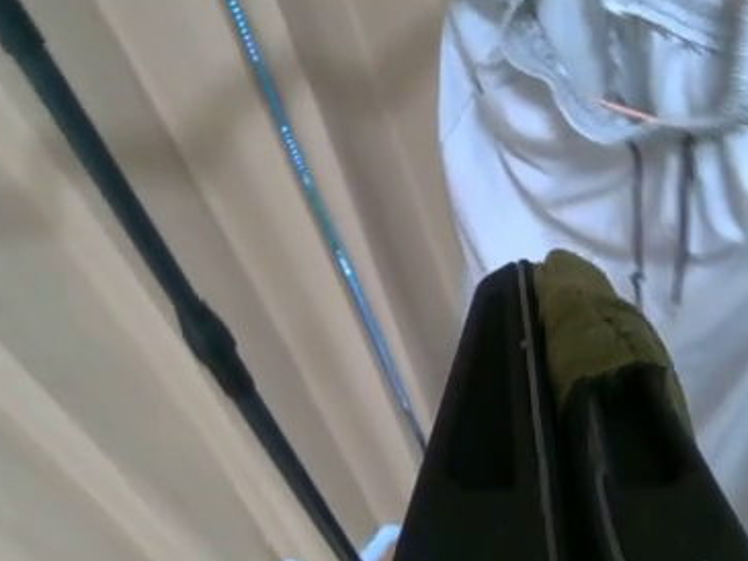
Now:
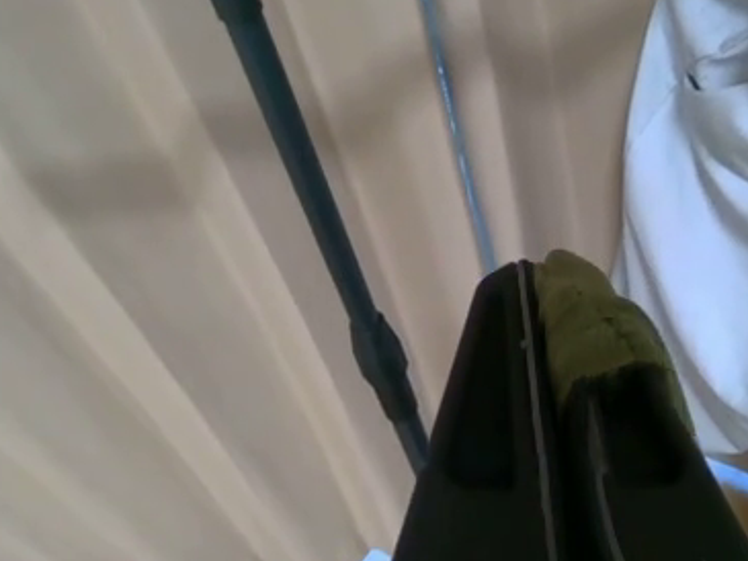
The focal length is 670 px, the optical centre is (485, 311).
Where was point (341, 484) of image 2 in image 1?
[238, 492]
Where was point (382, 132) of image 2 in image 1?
[220, 151]
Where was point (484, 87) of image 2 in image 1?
[307, 104]
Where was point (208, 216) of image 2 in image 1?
[64, 236]
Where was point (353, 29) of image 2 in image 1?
[177, 62]
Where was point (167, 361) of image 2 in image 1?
[44, 379]
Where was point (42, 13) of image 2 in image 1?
out of view
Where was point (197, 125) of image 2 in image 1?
[43, 154]
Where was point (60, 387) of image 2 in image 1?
out of view
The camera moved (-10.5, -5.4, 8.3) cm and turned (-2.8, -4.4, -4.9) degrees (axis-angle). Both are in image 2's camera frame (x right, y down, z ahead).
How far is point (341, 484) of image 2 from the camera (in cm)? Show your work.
In image 1: (238, 492)
Lens distortion: small
Without the rotation = (238, 492) rotated by (2.8, 4.4, 4.9) degrees = (285, 435)
Disparity in x = 285 - 341 = -56 px
Pixels from centre = 285 - 485 = -200 px
Depth = (focal length × move right - pixels from centre × move ahead) / disparity = (670 × (-10.5) - (-200) × 8.3) / (-56) = (-7035 - (-1660)) / (-56) = -5375 / (-56) = 96.0 cm
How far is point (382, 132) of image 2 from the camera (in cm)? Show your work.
In image 1: (220, 151)
Lens distortion: small
Without the rotation = (220, 151) rotated by (2.8, 4.4, 4.9) degrees = (290, 101)
Disparity in x = 290 - 382 = -92 px
Pixels from centre = 290 - 485 = -195 px
Depth = (focal length × move right - pixels from centre × move ahead) / disparity = (670 × (-10.5) - (-195) × 8.3) / (-92) = (-7035 - (-1618.5)) / (-92) = -5416.5 / (-92) = 58.9 cm
